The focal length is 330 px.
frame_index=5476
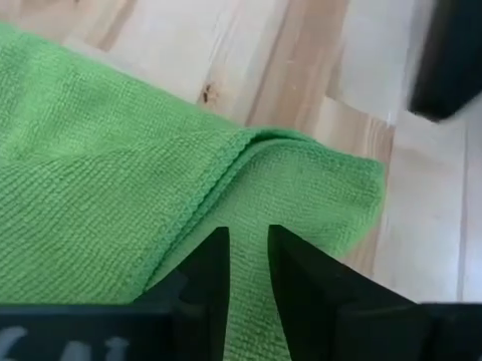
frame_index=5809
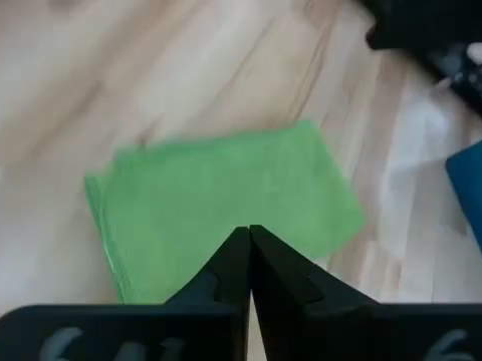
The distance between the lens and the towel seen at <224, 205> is 244 mm.
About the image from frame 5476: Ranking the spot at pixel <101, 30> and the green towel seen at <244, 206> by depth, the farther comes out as the spot at pixel <101, 30>.
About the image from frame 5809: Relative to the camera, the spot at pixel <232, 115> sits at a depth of 276 mm.
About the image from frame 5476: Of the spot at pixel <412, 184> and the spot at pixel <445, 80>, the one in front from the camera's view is the spot at pixel <445, 80>.
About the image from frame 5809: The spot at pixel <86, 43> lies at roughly 232 mm from the camera.
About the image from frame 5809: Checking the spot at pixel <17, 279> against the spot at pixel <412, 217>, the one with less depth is the spot at pixel <17, 279>.
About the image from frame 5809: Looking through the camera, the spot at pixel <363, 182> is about 329 mm away.
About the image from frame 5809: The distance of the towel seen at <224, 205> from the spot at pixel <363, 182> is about 159 mm.
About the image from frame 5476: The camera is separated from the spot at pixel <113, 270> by 104 mm.
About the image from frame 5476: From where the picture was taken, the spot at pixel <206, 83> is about 164 mm away.
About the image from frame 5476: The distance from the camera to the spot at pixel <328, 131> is 173 mm.
